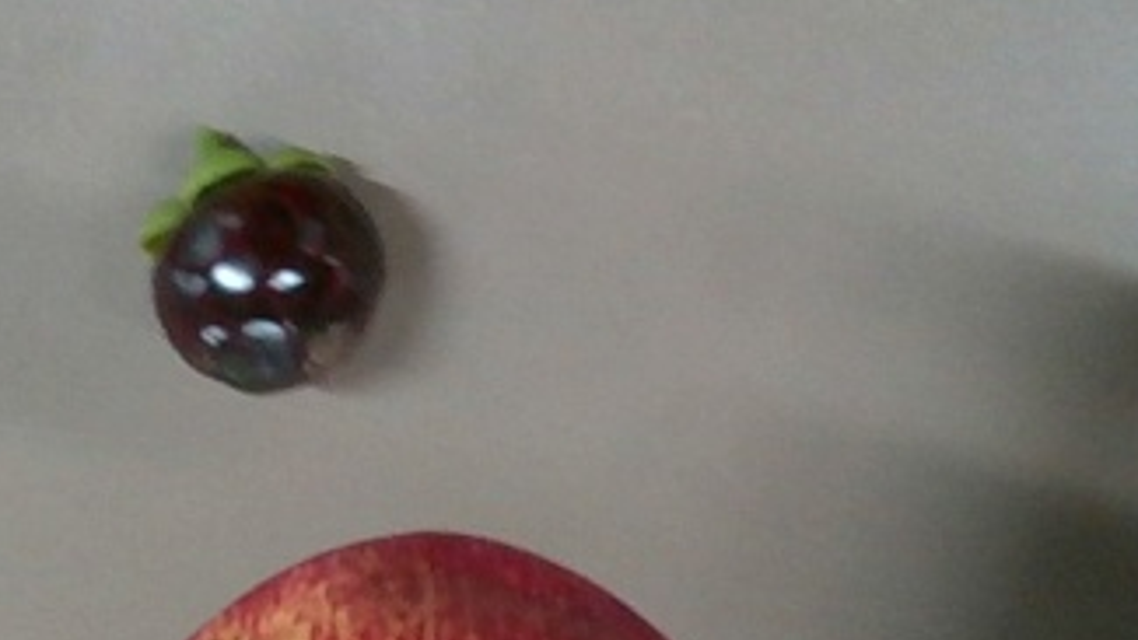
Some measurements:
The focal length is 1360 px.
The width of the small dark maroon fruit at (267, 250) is 6.2 centimeters.
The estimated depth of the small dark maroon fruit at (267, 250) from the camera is 33.7 centimeters.
